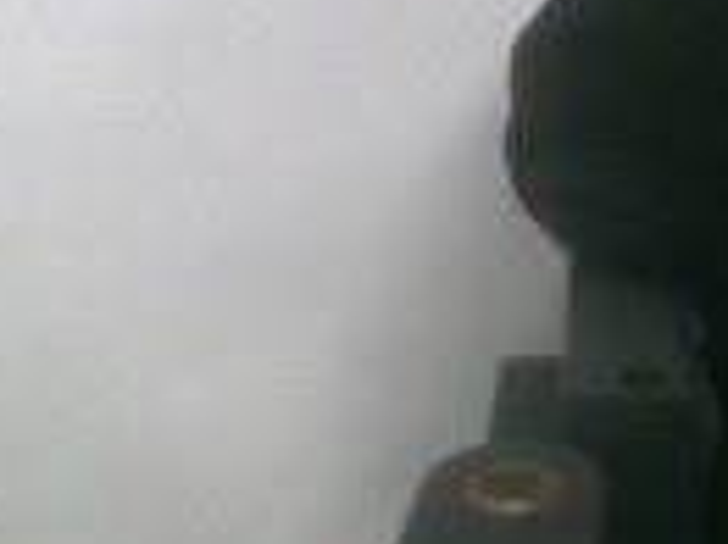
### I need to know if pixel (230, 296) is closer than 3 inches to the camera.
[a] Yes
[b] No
[b]

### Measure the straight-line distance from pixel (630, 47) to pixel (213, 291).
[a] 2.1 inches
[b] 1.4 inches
[a]

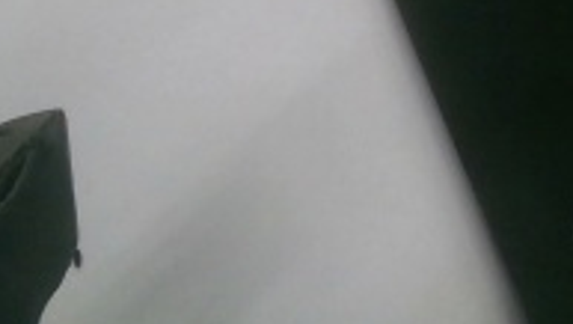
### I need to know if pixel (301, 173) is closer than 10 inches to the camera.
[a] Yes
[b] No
[a]

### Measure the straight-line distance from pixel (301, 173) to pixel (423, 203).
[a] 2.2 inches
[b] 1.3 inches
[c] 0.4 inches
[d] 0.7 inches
[b]

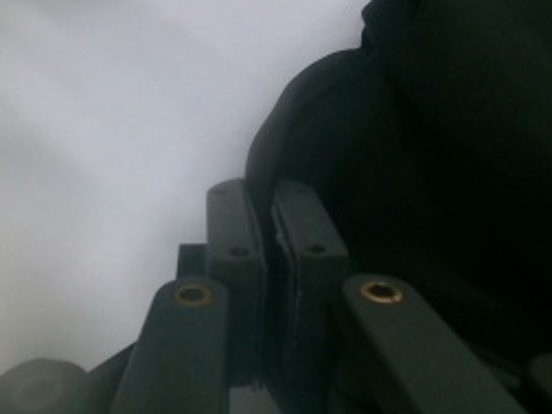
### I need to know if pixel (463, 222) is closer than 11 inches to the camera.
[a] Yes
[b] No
[a]

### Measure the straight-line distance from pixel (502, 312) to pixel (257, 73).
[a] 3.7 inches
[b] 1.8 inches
[a]

